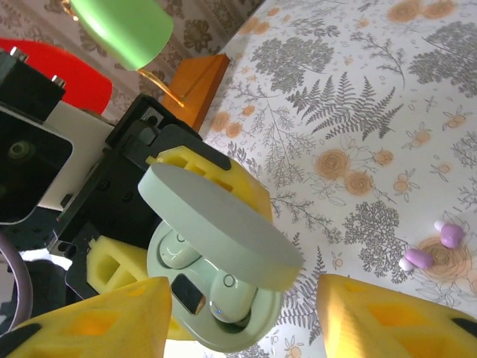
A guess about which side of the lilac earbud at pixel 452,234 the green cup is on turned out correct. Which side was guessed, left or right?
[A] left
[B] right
[A]
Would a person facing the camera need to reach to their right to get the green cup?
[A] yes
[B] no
[A]
